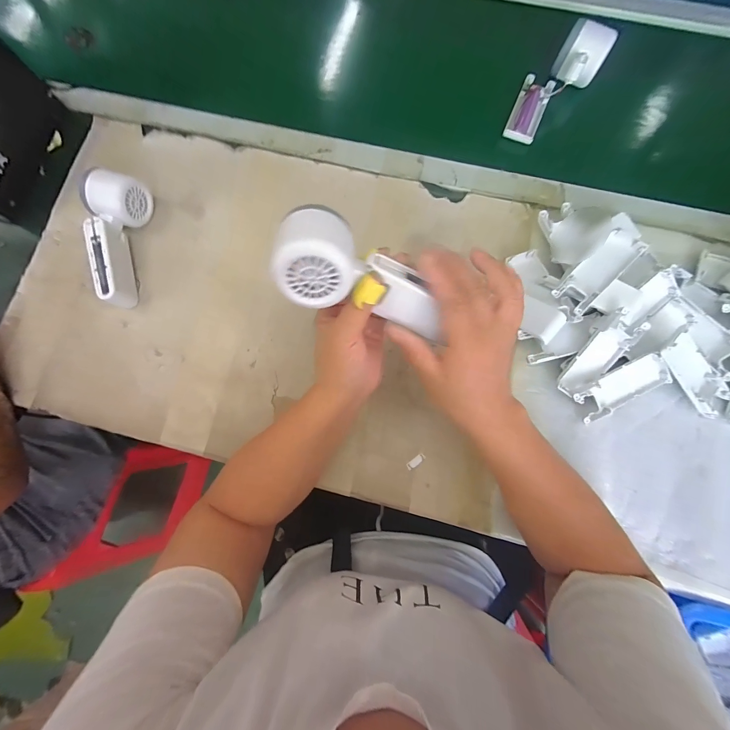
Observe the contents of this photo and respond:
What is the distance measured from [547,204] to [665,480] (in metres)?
0.35

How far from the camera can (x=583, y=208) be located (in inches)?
15.62

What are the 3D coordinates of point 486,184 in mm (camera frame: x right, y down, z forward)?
(160, -237, 425)

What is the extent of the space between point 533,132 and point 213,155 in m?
0.43

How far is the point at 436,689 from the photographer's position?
20.5cm

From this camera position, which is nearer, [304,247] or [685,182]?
[304,247]

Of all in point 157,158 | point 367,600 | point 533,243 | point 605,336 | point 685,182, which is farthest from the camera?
point 685,182

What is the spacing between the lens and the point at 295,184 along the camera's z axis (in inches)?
16.67

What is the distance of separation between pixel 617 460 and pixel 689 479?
0.08 meters

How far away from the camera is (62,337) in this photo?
1.334 feet

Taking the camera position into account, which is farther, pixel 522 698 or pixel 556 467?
pixel 556 467

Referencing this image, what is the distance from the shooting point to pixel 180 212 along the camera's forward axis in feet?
1.41

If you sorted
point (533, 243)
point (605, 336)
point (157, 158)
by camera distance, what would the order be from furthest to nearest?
1. point (157, 158)
2. point (533, 243)
3. point (605, 336)

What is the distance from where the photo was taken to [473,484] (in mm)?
365

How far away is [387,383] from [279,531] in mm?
289

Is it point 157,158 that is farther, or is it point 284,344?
point 157,158

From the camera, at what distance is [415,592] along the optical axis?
0.906 ft

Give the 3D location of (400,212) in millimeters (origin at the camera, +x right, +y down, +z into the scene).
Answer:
(45, -195, 416)

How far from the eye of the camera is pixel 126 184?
386mm

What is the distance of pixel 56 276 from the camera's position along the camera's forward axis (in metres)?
0.42

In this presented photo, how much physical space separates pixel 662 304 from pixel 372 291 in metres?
0.35

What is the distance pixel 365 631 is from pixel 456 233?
420mm

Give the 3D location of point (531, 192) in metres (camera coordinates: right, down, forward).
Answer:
(0.216, -0.224, 0.421)
